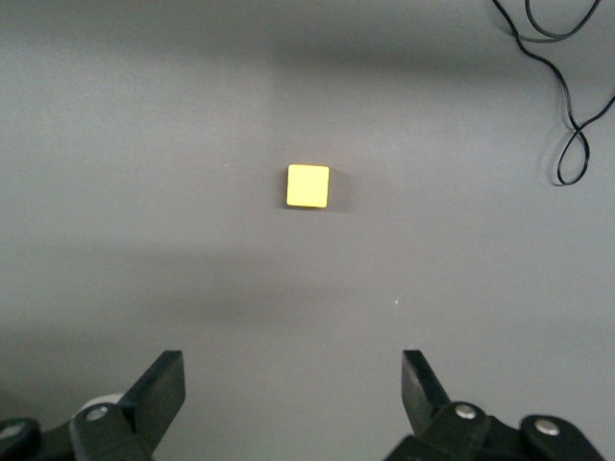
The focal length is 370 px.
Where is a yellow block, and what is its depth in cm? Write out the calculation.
Location: (308, 180)
Edge pixels: (287, 184), (327, 187)
Span in pixels = sqrt((327 - 287)^2 + (187 - 184)^2) = 40 px
True span: about 5.1 cm
Depth = focal length * true span / span in pixels = 370 * 5.1 / 40 = 47.2 cm
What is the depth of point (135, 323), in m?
0.561
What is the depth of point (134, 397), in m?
0.116
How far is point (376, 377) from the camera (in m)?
0.566
